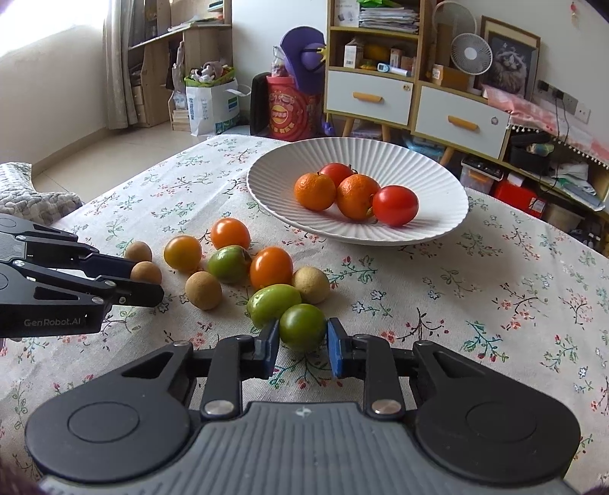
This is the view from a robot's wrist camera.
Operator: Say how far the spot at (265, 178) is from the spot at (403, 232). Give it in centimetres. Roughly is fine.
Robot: 14
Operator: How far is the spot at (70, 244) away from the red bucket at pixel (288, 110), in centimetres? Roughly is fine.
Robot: 128
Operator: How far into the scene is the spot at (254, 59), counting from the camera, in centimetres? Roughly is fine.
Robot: 134
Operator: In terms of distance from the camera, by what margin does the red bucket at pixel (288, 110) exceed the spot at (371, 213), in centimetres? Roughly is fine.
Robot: 99
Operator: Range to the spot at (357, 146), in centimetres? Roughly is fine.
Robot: 32
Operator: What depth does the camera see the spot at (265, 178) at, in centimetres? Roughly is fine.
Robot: 26
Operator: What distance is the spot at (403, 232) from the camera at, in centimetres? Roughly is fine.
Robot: 21
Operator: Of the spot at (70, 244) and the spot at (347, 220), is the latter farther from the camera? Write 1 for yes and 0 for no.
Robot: 1
